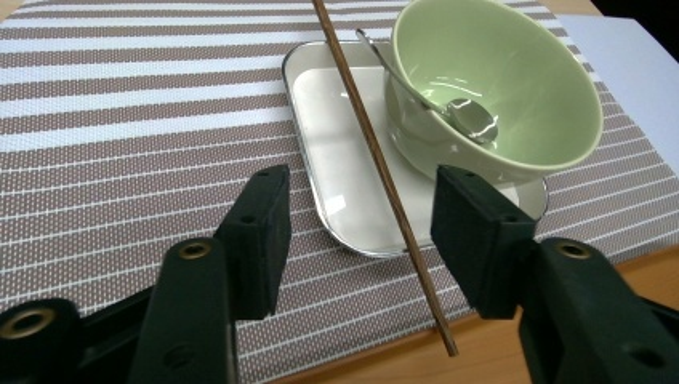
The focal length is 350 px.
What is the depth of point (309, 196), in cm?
19.8
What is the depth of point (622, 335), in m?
0.052
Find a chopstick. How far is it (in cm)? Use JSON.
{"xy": [343, 66], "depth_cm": 21.8}
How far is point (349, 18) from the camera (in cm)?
28.2
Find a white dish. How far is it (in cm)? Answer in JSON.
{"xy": [353, 204], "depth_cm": 20.0}
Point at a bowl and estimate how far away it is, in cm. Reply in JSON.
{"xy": [474, 52], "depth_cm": 22.7}
